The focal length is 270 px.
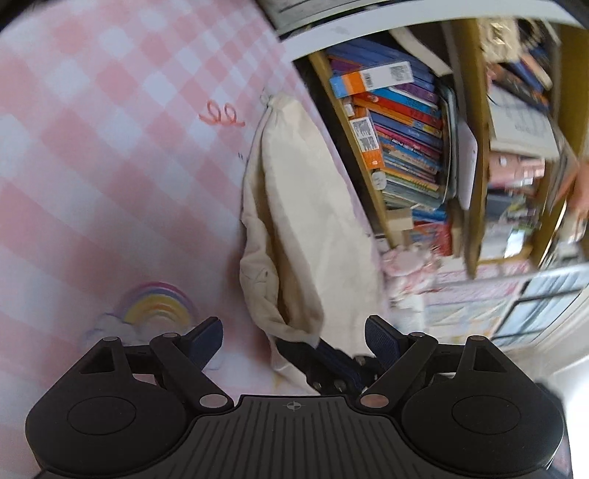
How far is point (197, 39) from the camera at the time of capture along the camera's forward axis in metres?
0.181

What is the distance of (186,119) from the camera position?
173 mm

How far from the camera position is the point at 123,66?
0.119 metres

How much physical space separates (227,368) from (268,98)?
288 mm

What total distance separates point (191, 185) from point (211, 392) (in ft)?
0.491

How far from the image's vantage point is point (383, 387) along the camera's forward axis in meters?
0.065

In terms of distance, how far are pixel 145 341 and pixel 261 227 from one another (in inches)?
4.78

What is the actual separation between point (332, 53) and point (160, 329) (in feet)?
1.714

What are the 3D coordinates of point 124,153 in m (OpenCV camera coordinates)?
(-0.097, -0.058, 0.127)

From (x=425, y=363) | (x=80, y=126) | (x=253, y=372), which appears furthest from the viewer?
(x=253, y=372)

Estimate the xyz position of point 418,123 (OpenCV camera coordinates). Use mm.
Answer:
(273, -289, 513)

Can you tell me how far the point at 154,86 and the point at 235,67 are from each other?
123 mm

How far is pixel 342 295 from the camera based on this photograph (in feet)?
1.416

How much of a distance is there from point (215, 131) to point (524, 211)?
0.801m

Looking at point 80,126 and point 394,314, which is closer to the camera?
point 80,126

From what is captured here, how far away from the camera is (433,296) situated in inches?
66.57

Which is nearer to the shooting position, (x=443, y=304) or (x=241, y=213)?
(x=241, y=213)

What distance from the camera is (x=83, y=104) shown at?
0.325 feet

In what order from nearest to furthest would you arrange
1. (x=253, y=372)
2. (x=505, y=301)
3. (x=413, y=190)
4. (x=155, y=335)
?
(x=155, y=335) < (x=253, y=372) < (x=413, y=190) < (x=505, y=301)

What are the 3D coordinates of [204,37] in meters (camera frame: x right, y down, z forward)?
(-0.086, -0.206, 0.189)

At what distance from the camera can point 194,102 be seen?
0.180 meters

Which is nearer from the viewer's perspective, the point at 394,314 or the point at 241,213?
the point at 241,213

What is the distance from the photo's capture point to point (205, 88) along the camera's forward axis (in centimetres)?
19.2
